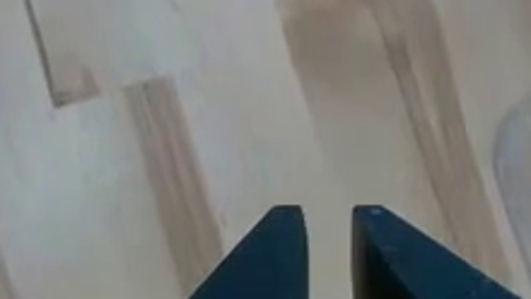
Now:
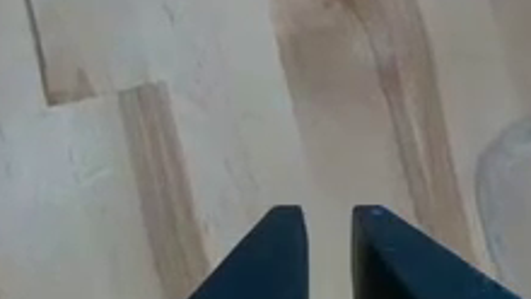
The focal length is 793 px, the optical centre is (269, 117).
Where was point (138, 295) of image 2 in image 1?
[156, 293]
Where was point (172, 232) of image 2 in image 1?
[188, 227]
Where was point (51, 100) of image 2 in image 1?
[58, 100]
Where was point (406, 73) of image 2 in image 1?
[416, 50]
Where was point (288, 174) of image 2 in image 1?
[301, 162]
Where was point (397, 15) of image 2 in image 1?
out of view
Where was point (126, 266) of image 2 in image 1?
[144, 263]
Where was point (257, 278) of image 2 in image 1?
on the gripper
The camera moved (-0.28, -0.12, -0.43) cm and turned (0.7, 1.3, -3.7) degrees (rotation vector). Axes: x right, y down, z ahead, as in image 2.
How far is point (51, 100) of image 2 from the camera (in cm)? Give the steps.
Match in image 1: (58, 100)
Lens distortion: small
Without the rotation = (58, 100) rotated by (-0.7, -1.3, 3.7) degrees = (40, 95)
Disparity in x = 40 - 51 = -11 px
Pixels from centre = 40 - 269 = -229 px
Depth = (focal length * move right - pixels from centre * move ahead) / disparity = (793 * (-0.28) - (-229) * (-0.43)) / (-11) = (-222.04 - 98.47) / (-11) = -320.51 / (-11) = 29.1 cm
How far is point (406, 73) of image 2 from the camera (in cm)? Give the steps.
Match in image 1: (416, 50)
Lens distortion: small
Without the rotation = (416, 50) rotated by (-0.7, -1.3, 3.7) degrees = (401, 69)
Disparity in x = 401 - 406 = -5 px, too small to triangulate
Estimated depth ≈ 30.6 cm
